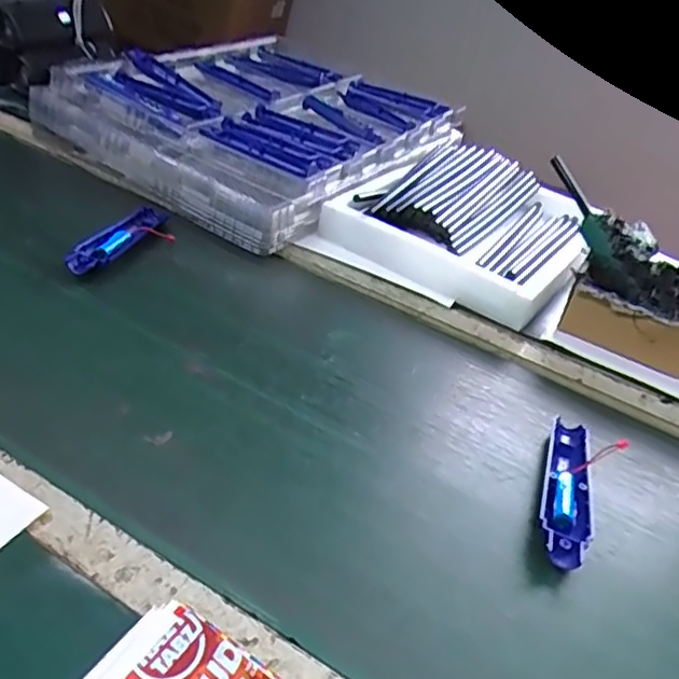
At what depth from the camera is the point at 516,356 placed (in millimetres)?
714

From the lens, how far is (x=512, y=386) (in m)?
0.67

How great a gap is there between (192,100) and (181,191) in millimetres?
199

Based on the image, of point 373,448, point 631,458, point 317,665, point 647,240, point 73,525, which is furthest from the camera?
point 647,240

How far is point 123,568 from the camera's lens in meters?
0.41

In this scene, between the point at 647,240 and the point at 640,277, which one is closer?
the point at 640,277

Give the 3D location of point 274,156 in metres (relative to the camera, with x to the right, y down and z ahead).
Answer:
(-0.087, -0.243, 0.871)

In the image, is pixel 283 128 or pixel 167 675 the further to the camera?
pixel 283 128

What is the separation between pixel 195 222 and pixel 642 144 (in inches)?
32.77

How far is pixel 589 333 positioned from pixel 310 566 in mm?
414

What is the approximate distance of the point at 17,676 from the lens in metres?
0.34

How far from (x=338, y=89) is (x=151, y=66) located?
0.34 meters

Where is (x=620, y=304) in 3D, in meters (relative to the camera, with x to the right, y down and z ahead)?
(0.299, -0.037, 0.697)

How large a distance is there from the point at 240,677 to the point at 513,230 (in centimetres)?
72.8

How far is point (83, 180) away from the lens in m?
0.97

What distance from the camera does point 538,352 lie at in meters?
0.72

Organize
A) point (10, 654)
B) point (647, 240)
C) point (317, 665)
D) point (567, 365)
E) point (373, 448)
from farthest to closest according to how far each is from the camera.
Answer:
point (647, 240)
point (567, 365)
point (373, 448)
point (317, 665)
point (10, 654)

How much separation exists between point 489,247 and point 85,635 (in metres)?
0.66

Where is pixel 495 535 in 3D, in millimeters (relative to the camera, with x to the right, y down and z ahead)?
(121, 152, 509)

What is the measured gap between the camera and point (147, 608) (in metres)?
0.39

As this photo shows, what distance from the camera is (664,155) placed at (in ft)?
3.86

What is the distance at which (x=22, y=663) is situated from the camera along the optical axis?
0.34 m

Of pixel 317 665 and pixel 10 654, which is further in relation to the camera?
pixel 317 665
